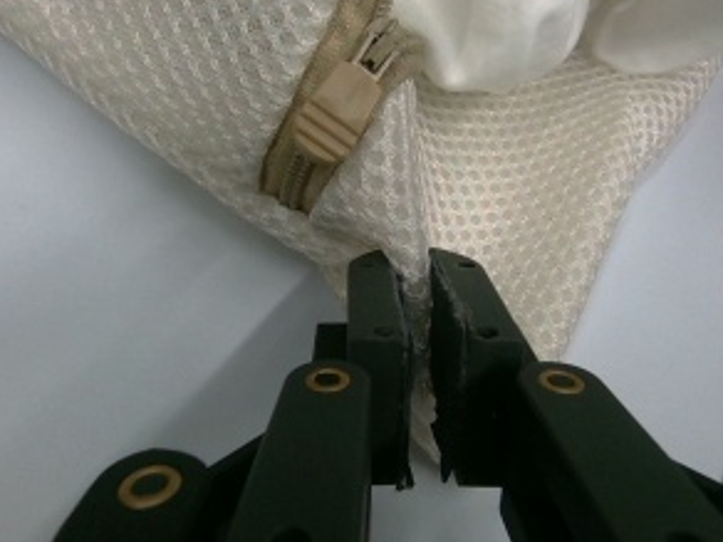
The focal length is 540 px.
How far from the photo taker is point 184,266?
12.0 cm

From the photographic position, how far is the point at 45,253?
0.383ft

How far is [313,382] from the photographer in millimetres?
69

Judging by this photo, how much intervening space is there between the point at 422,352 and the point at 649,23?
0.121 metres

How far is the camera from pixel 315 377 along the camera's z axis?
0.231 feet

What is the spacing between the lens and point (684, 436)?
12.4 cm

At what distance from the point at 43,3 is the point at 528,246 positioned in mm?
117

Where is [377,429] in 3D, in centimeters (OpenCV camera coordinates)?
(0.2, 2.2, 7.6)

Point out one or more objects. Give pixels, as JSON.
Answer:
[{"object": "cream mesh bag", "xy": [496, 176]}]

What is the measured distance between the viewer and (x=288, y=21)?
0.084 metres

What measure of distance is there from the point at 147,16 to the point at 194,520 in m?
0.096

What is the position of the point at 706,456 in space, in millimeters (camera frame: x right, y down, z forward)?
(80, 43, 123)

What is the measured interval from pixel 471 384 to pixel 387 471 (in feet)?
0.057

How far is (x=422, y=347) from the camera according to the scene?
9.4 centimetres

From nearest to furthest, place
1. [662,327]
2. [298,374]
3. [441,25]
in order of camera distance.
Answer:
[298,374] → [441,25] → [662,327]

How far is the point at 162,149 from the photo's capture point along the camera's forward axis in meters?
0.111

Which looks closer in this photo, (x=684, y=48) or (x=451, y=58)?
(x=451, y=58)

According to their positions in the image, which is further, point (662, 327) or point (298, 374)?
point (662, 327)
